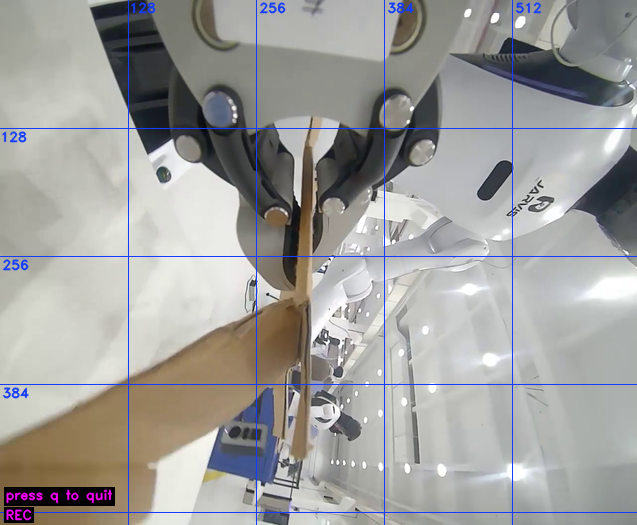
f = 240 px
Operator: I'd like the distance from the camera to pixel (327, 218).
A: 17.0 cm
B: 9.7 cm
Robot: B
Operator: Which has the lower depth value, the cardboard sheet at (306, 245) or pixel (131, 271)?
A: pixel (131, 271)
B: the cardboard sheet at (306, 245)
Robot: B
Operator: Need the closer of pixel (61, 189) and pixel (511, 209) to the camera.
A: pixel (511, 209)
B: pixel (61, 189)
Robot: B
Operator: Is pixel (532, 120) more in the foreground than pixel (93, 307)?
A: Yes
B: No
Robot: B
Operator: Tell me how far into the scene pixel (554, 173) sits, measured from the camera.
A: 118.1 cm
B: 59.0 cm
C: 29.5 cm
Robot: C
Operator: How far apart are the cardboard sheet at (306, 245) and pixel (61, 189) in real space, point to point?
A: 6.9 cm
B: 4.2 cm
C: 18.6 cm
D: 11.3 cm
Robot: C
